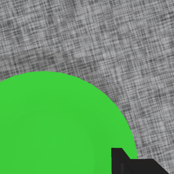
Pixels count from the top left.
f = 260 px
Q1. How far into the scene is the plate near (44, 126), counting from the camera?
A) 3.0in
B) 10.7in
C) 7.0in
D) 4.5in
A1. B

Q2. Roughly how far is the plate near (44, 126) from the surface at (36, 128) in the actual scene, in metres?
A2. 0.009m

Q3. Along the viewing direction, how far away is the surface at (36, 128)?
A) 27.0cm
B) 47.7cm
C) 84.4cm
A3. A

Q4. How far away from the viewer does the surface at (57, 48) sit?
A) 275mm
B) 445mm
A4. A

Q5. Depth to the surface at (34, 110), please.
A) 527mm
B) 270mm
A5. B

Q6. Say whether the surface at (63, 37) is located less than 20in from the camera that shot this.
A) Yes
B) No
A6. A

